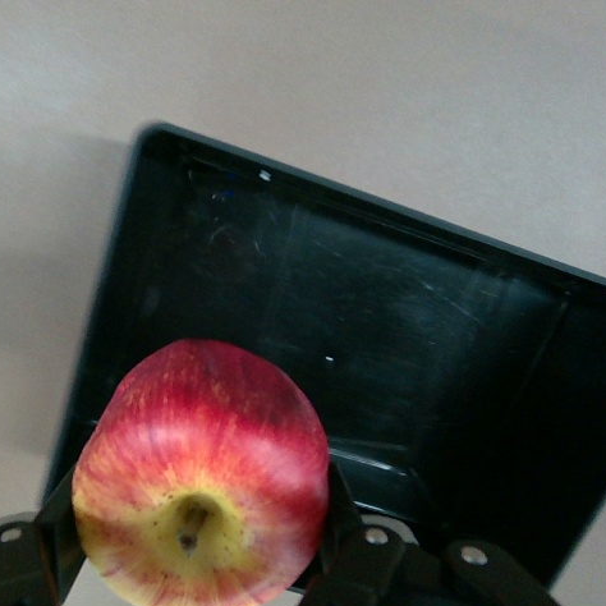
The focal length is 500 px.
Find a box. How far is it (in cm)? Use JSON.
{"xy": [362, 321], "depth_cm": 36.5}
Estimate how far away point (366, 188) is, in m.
0.34
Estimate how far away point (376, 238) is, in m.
0.35
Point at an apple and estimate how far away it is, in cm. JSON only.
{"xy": [202, 474], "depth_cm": 11.4}
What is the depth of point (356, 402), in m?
0.38
